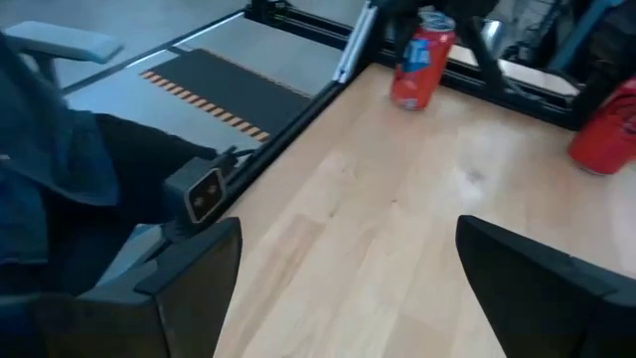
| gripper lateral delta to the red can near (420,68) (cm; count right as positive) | 13.1 |
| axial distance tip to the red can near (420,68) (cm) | 37.6 |
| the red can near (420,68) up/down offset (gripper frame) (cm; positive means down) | -4.3 |
